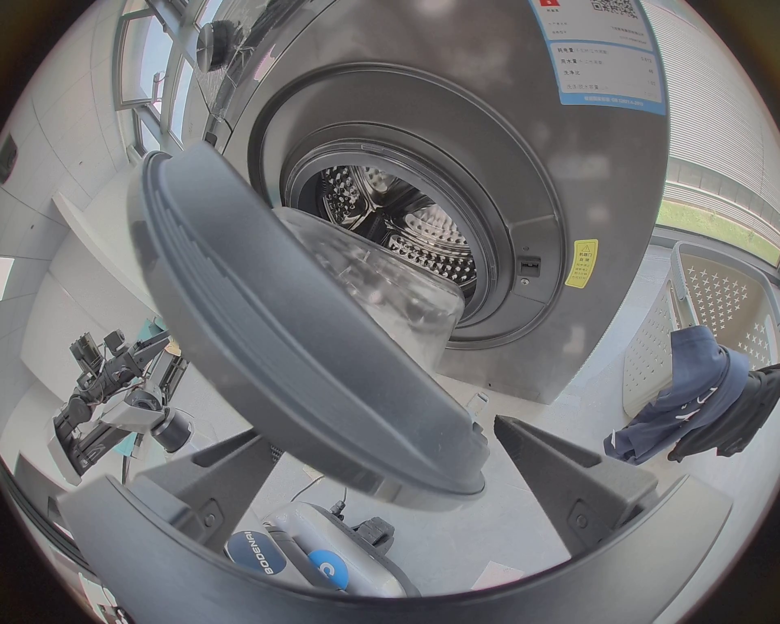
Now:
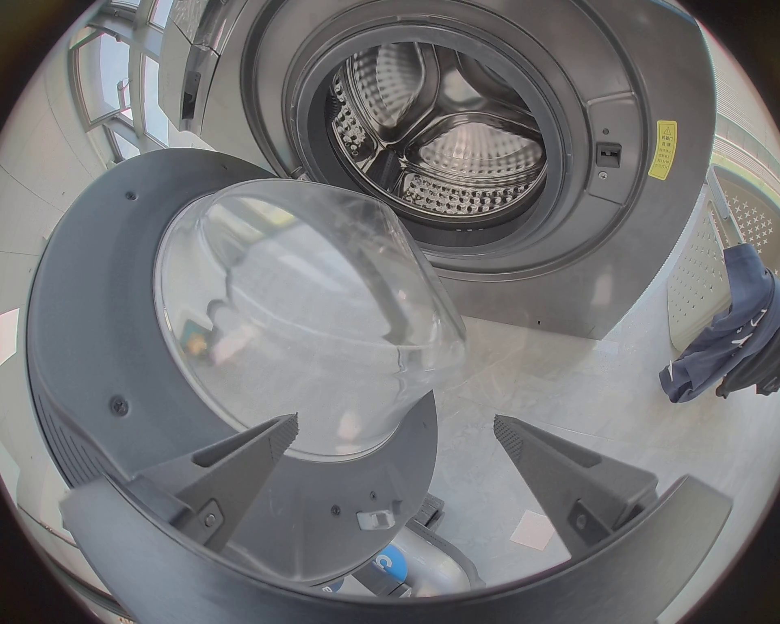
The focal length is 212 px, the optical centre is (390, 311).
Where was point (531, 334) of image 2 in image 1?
[485, 393]
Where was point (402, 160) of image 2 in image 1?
[389, 222]
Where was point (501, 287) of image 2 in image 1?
[453, 352]
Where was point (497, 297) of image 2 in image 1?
[451, 359]
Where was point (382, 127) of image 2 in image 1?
[374, 191]
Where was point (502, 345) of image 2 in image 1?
[458, 400]
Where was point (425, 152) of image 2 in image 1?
[409, 218]
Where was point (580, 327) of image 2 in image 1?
[527, 393]
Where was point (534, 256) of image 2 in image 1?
[475, 333]
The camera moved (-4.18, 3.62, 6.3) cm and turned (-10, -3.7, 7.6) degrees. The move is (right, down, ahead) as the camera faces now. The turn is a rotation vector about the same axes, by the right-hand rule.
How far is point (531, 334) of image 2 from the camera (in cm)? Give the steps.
In image 1: (485, 393)
Lens distortion: too large to triangulate
Depth by eye ≈ 48.6 cm
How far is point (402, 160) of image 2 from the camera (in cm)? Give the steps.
In image 1: (389, 222)
Lens distortion: too large to triangulate
Depth by eye ≈ 50.5 cm
